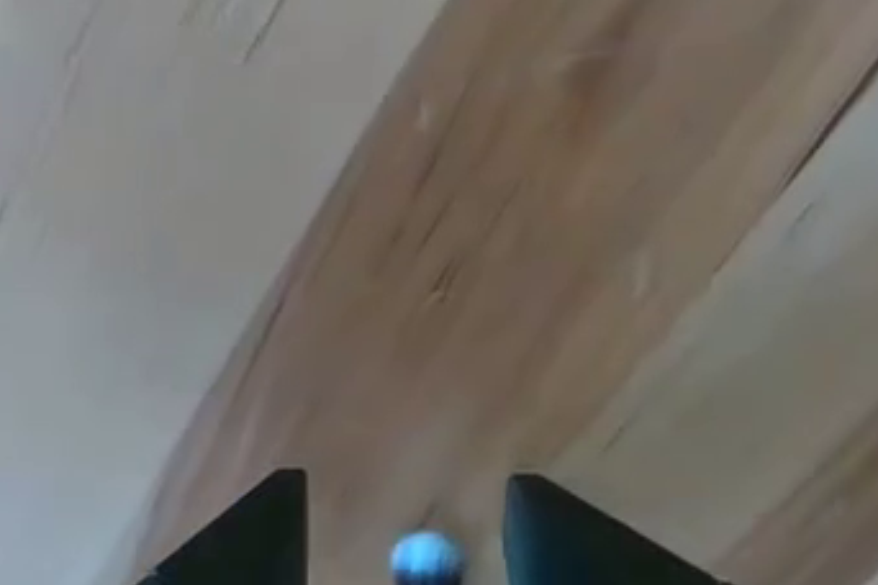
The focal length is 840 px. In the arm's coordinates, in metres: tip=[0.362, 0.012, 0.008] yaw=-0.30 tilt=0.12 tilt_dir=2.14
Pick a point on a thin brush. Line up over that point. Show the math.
Thin brush: pixel (430, 565)
Spot straight below the gripper: (424, 510)
Error right in the image ~ 0.001 m
Error up in the image ~ -0.008 m
Image right, in the arm's axes = (cos(yaw), sin(yaw)) = (cos(-0.30), sin(-0.30)) = (0.955, -0.296)
Image up, in the arm's axes = (-sin(yaw), cos(yaw)) = (0.296, 0.955)
Move = error right * image right + error up * image up = 0.001 * (0.955, -0.296) + (-0.008) * (0.296, 0.955) = (-0.001, -0.008) m
Target = tip + move = (0.362, 0.012) + (-0.001, -0.008) = (0.361, 0.004) m
Length of the move = sqrt((-0.001)**2 + (-0.008)**2) = 0.008 m
Lined up already (within 0.02 m)? 0.008 < 0.02, so yes
